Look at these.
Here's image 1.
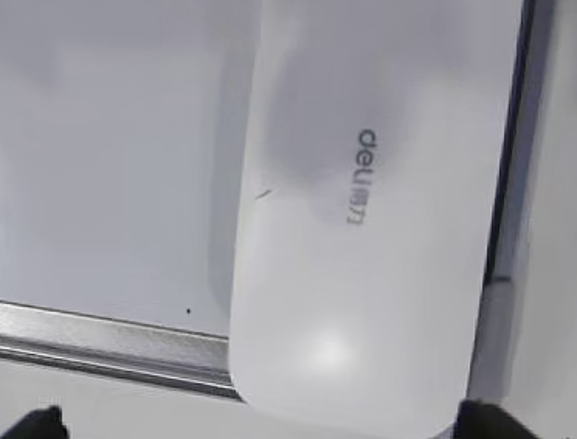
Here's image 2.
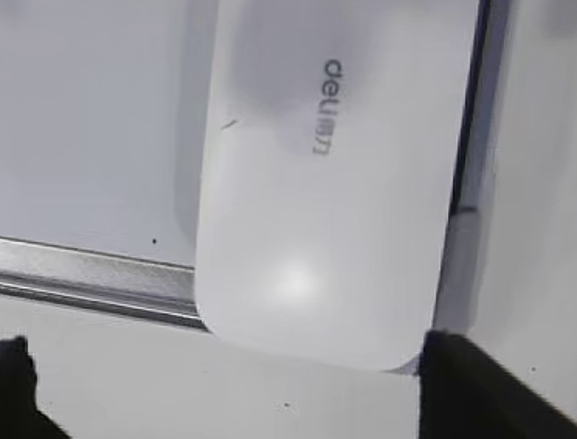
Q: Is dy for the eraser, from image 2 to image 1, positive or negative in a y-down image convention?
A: Positive
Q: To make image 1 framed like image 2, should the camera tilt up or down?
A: Down
